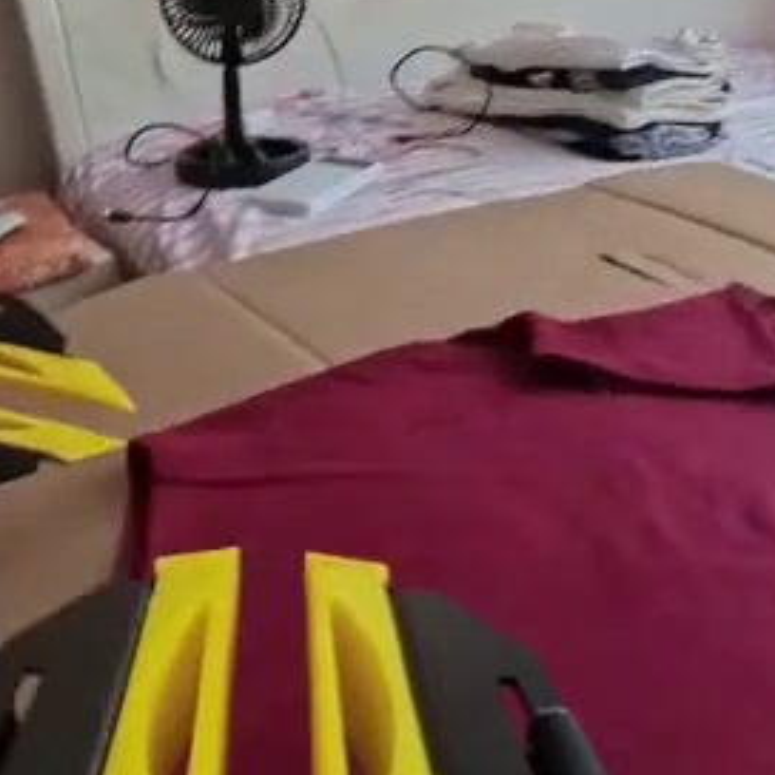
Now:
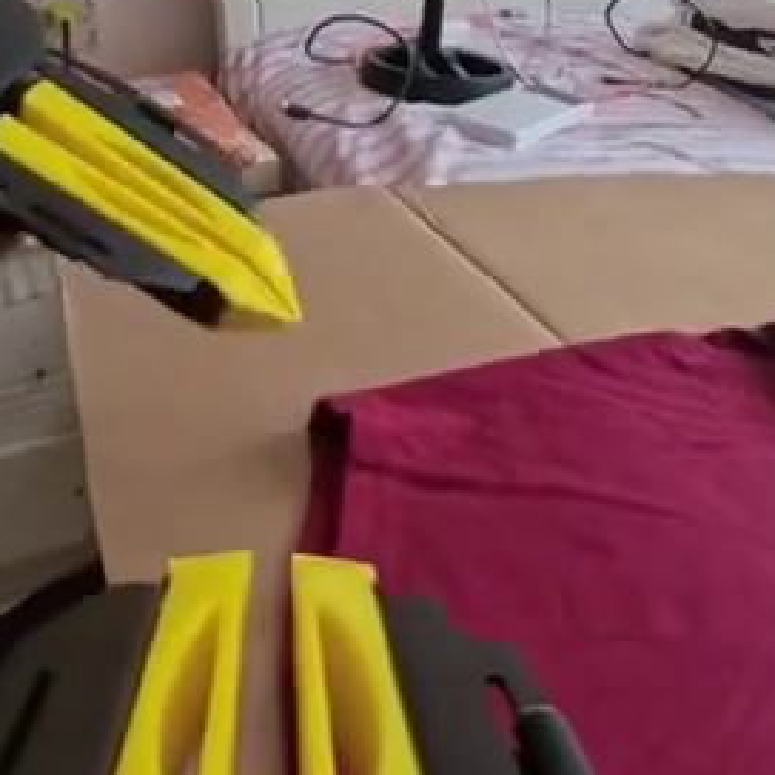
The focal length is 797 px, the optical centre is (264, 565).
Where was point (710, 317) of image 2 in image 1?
[455, 324]
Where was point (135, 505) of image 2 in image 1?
[15, 548]
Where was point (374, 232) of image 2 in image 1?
[183, 309]
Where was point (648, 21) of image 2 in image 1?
[431, 78]
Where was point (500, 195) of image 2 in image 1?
[291, 258]
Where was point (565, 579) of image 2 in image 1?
[321, 535]
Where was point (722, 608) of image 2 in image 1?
[448, 534]
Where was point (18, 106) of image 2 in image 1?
moved
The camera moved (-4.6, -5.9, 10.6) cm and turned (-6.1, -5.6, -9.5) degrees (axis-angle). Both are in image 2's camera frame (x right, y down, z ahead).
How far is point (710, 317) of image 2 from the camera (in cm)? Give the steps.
Same point in image 1: (455, 324)
Lens distortion: too large to triangulate
Estimated depth ≈ 48.1 cm
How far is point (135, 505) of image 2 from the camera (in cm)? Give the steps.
Same point in image 1: (15, 548)
Lens distortion: too large to triangulate
Estimated depth ≈ 38.5 cm
